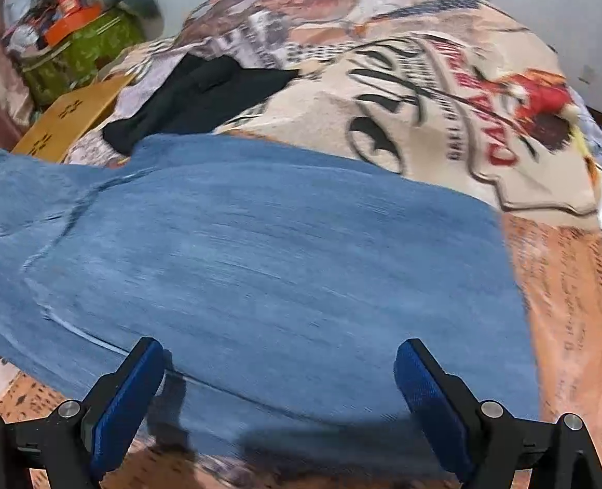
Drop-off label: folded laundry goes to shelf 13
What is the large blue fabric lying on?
The blue fabric is lying on a printed cover.

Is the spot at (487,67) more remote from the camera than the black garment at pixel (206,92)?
No.

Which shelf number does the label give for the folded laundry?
Shelf 13

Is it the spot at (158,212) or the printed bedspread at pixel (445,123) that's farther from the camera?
printed bedspread at pixel (445,123)

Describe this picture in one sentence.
A gripper with two blue-padded fingers is held over a piece of blue denim-like fabric spread on a printed cover, with a black cloth and other items behind it.

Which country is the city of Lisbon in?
Portugal

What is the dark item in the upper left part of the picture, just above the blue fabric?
A black cloth

